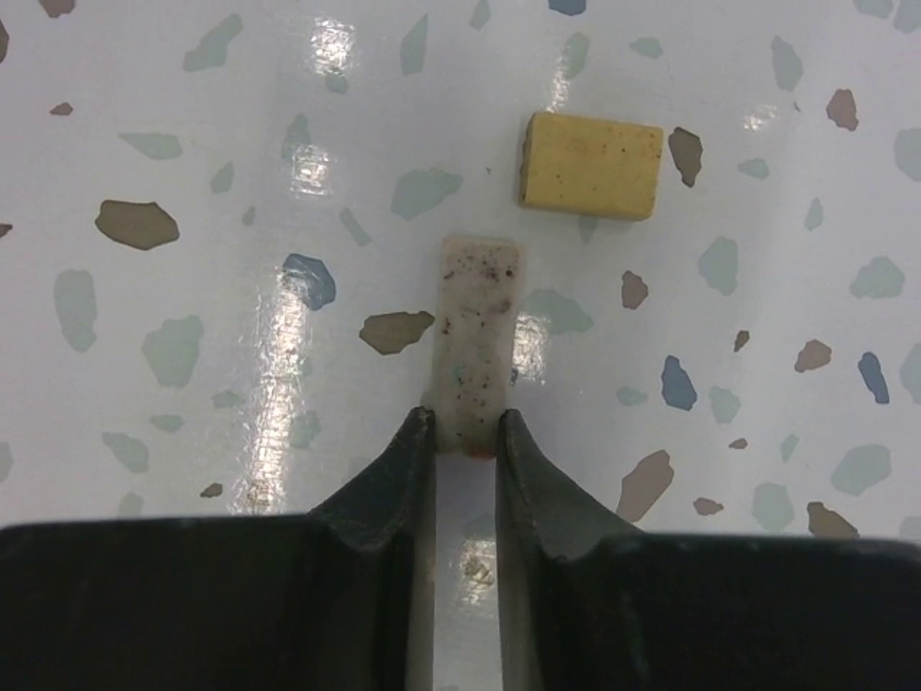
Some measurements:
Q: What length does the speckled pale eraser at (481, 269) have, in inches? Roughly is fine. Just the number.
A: 2
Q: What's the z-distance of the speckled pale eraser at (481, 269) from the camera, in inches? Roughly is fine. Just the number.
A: 6
